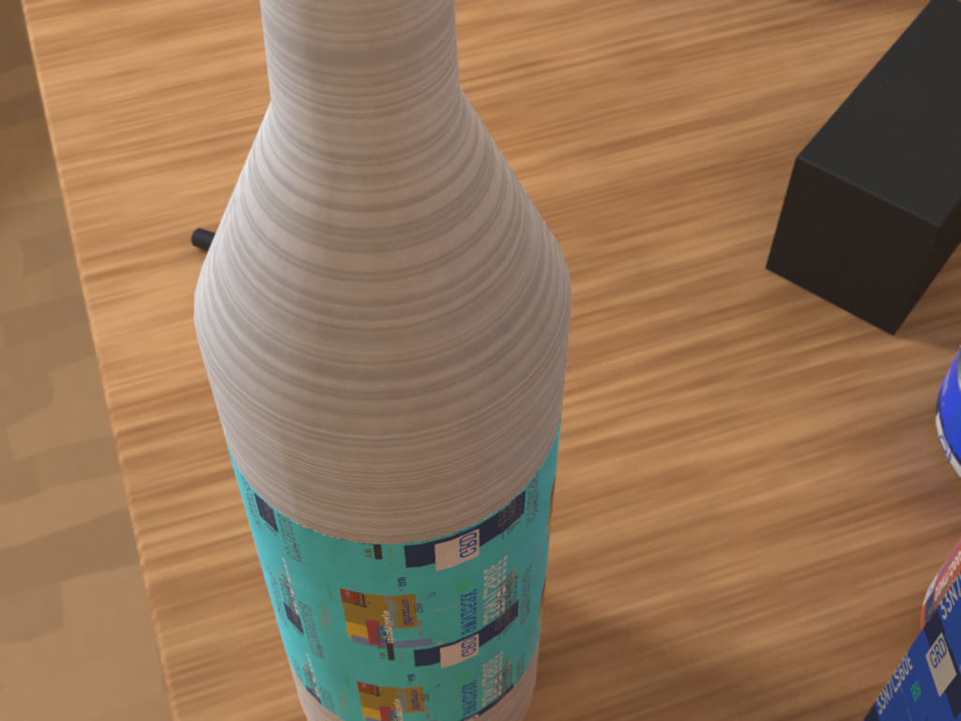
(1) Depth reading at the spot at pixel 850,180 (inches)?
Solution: 17.8 in
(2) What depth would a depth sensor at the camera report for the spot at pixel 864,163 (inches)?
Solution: 18.0 in
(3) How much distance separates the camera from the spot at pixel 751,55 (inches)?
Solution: 23.0 in
